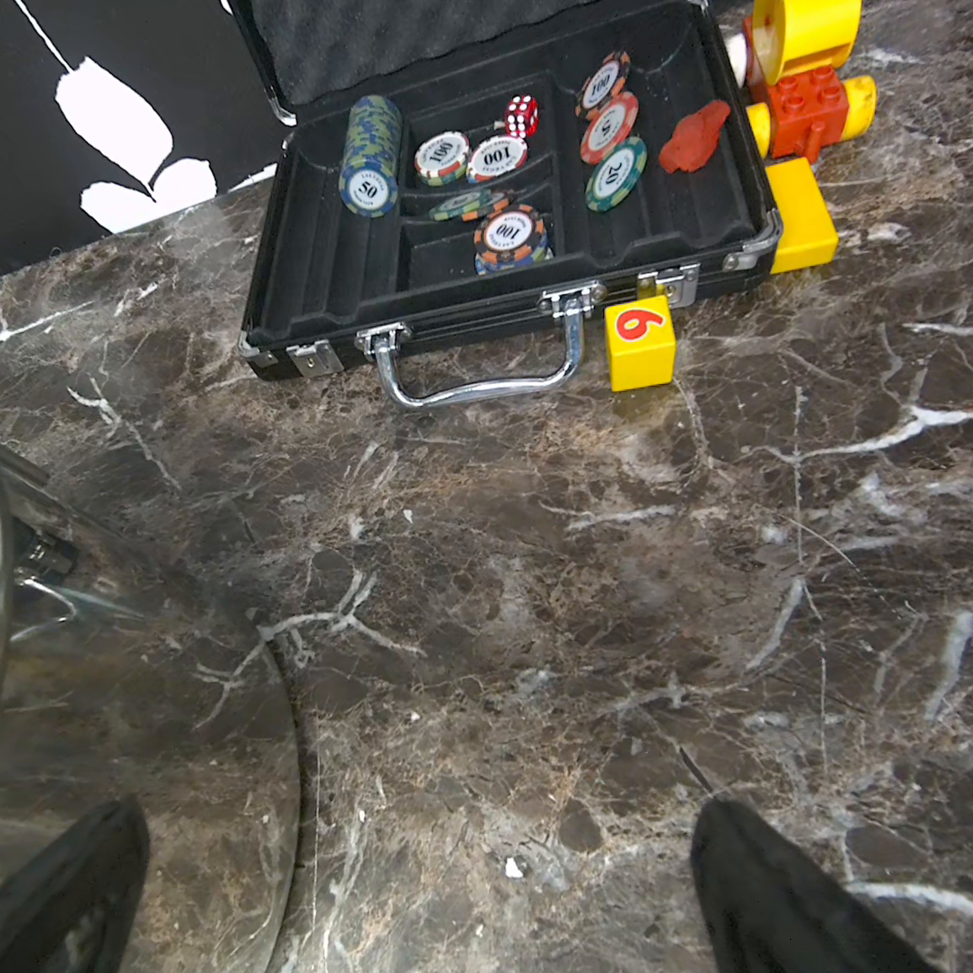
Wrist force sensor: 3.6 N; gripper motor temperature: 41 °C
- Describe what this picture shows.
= An open black case holding poker chips, a red die and a red lump sits on a dark marbled surface, with a yellow numbered block in front of it and red and yellow toy pieces to its right.
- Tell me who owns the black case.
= I can't tell who owns the case from this photo.
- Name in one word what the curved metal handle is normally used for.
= Carrying
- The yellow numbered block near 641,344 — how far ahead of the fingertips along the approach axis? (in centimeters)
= 20
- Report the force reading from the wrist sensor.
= The wrist force sensor reads 3.6 N.
